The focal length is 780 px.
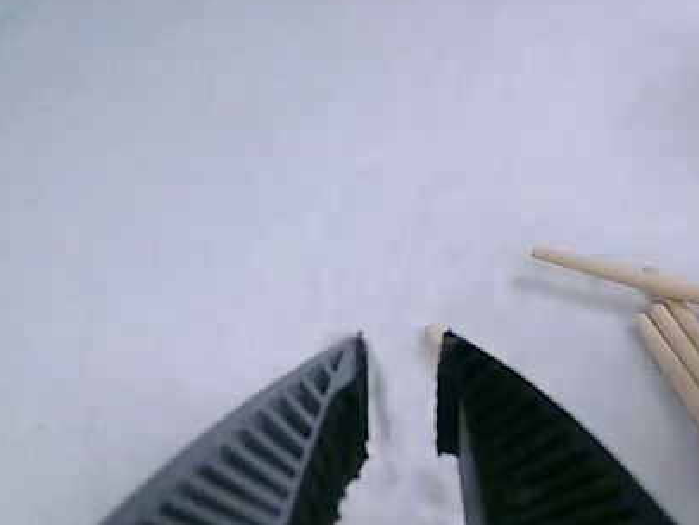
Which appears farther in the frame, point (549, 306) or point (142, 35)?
point (142, 35)

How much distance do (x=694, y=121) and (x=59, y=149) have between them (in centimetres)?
27.6

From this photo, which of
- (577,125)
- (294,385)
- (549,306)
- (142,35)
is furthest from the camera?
(142,35)

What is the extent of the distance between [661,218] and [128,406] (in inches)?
7.20

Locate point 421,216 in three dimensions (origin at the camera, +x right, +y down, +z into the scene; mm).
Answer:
(26, -16, 280)

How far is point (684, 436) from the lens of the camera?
201mm

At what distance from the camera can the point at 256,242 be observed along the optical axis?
29.4 cm

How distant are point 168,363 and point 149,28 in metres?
0.232

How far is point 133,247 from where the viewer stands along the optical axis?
12.17 inches

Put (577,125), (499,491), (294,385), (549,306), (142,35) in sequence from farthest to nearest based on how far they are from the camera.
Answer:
(142,35) > (577,125) > (549,306) > (294,385) > (499,491)

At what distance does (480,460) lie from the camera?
10.4 centimetres

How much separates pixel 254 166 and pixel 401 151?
0.204 feet

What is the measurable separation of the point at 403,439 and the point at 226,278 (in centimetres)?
9.8

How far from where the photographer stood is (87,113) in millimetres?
384

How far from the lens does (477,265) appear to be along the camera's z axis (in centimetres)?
25.8

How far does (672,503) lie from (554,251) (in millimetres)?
86

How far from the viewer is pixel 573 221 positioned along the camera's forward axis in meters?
0.259

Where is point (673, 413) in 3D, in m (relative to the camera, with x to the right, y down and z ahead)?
(0.087, 0.040, 0.205)

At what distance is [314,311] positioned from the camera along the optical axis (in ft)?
0.864

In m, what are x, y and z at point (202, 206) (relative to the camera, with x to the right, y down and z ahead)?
(-0.058, -0.023, 0.315)

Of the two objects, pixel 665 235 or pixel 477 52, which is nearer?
pixel 665 235

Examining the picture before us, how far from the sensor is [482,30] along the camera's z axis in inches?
13.72
